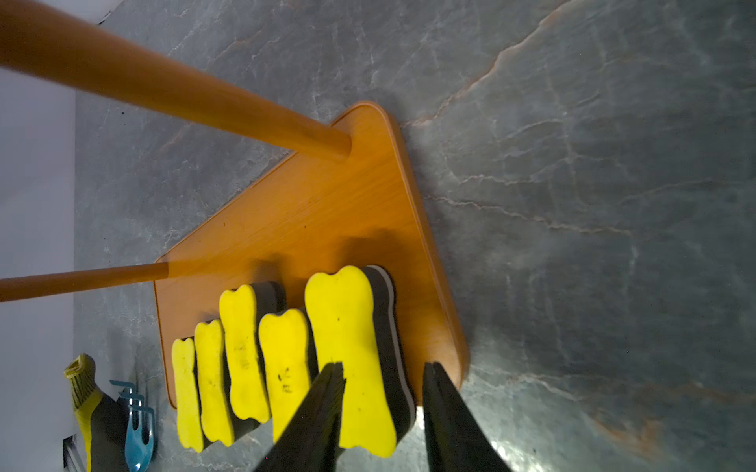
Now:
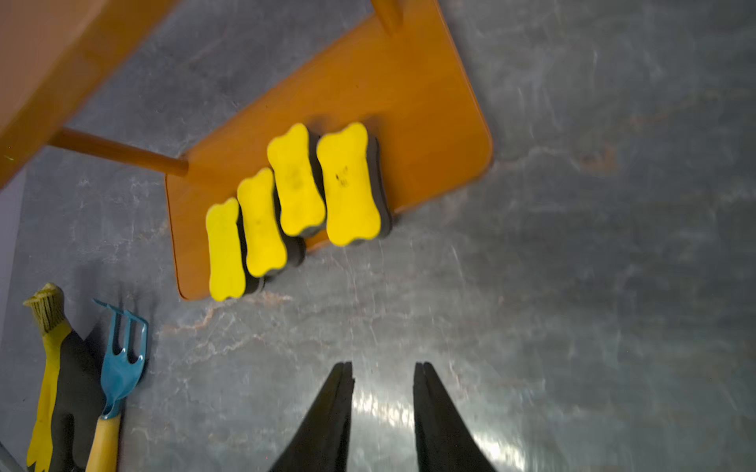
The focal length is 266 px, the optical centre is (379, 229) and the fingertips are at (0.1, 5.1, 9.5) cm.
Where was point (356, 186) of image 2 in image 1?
[298, 399]
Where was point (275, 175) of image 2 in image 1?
[224, 336]
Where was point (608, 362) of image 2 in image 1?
out of view
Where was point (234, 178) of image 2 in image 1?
[205, 297]
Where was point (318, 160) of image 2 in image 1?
[260, 346]
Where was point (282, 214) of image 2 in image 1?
[232, 388]
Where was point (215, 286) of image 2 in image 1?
[181, 430]
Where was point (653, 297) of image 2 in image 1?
out of view
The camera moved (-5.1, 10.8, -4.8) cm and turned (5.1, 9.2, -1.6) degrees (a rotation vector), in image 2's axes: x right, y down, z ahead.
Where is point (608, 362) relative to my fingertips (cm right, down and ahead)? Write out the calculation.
Match in image 1: out of view, so can't triangulate
Depth ≈ 13.5 cm
Right of the camera ≈ 11.7 cm
Down from the camera ≈ 6.3 cm
Offset = (right, down, depth) - fingertips = (11.7, 6.3, 13.5) - (0.1, 5.1, 9.5) = (11.6, 1.2, 4.0) cm
Is that point where the fingertips would close? no
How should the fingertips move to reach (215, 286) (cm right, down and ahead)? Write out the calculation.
Match in image 1: (181, 430)
Lens distortion: small
Corrected for the turn = (181, 430) rotated by (-5.1, -9.2, 1.6) degrees = (75, 500)
Parallax in y = 500 - 286 = 214 px
Pixels from centre = 500 - 229 = 271 px
Depth = (focal length * move down - pixels from centre * move ahead) / parallax = (266 * 10.8 - 271 * (-4.8)) / 214 = (2872.8 - (-1300.8)) / 214 = 4173.6 / 214 = 19.5 cm
Right of the camera ≈ -12.0 cm
Down from the camera ≈ 3.9 cm
Offset = (right, down, depth) - fingertips = (-12.0, 3.9, 19.5) - (0.1, 5.1, 9.5) = (-12.1, -1.2, 10.0) cm
Is that point where the fingertips would close? no
